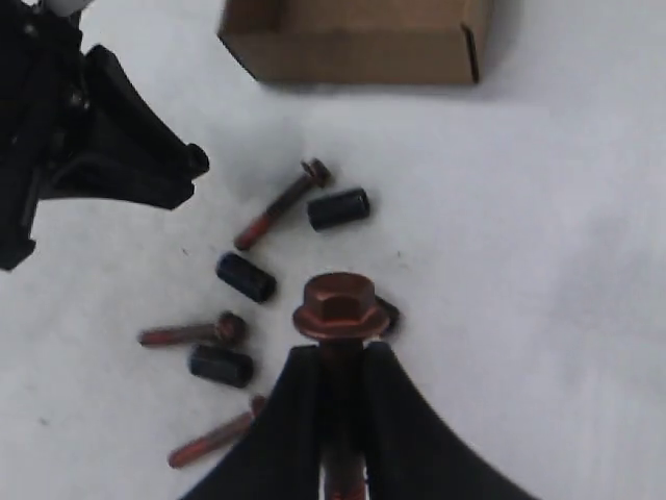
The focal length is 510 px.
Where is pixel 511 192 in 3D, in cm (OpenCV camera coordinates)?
(9.3, -1.9, 27.4)

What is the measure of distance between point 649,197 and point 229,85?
263mm

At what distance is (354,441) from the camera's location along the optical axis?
0.338 feet

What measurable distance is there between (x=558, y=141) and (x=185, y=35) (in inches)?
10.58

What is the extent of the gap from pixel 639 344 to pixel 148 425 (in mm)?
272

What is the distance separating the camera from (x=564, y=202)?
264mm

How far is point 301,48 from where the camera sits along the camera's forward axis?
0.299 meters

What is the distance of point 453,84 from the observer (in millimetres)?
300

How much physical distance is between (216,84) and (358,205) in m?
0.148

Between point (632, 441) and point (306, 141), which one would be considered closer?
point (632, 441)

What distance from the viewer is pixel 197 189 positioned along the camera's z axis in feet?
1.125

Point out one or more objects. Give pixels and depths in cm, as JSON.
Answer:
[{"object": "copper bolt", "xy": [336, 308], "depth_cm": 9.7}, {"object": "open cardboard box", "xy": [353, 42], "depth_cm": 28.7}]

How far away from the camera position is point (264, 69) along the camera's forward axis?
0.329 metres

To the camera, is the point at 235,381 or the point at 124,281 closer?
the point at 235,381

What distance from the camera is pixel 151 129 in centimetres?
24.0

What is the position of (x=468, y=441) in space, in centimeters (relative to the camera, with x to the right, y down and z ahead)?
(6.4, 10.4, 25.1)

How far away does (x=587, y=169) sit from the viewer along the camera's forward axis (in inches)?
10.38

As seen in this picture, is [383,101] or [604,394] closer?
[604,394]
